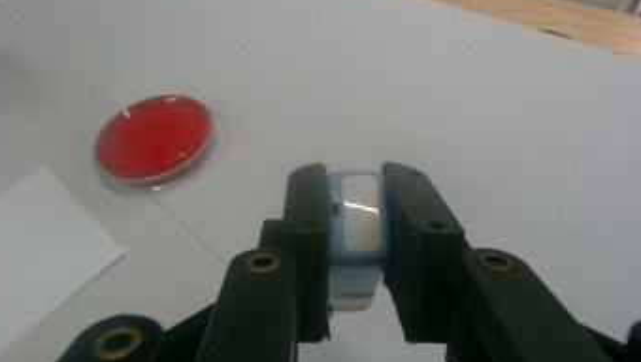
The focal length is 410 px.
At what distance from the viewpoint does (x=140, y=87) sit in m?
0.328

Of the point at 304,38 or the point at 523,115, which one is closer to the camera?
the point at 523,115

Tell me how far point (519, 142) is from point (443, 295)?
0.209 metres

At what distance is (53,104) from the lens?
0.326m

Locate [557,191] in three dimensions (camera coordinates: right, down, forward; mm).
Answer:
(132, 6, 229)

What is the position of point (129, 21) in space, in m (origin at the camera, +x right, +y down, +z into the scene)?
(-0.191, -0.160, 0.404)

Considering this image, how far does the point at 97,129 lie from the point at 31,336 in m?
0.153

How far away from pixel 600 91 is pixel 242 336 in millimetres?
311

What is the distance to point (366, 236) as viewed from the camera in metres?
0.090

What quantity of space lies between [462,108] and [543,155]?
0.197 ft

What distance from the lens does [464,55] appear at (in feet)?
1.036

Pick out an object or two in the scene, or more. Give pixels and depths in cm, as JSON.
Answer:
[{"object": "small pale-blue block", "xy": [357, 217], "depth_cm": 9.2}]

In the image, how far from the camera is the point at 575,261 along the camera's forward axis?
20.2 centimetres

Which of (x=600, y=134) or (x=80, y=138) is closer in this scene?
(x=600, y=134)

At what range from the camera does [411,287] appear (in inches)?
3.04

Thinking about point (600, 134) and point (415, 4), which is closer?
point (600, 134)

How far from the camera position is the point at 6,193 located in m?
0.266

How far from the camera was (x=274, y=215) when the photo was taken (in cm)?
23.5
